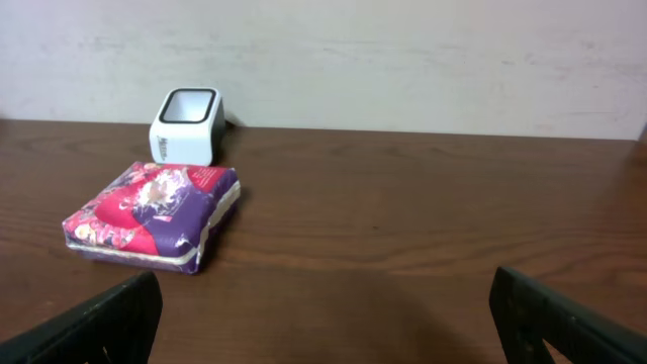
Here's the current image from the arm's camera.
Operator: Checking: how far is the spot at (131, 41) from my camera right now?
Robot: 0.542 meters
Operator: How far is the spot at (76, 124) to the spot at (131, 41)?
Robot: 0.212 meters
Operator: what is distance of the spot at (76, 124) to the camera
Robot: 0.621 meters
